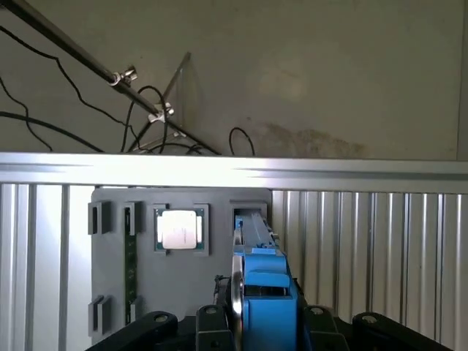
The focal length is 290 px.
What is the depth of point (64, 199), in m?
0.339
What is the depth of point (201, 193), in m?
0.331
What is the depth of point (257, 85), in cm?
118.8
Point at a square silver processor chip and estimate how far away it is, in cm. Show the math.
Position in the image: (178, 226)
Opposite edges: (157, 229), (200, 229)
Span in the image = 200 - 157 = 43 px
Actual span ≈ 4.8 cm
Distance = focal length · actual span / span in the image = 290 · 4.8 / 43 = 32.4 cm
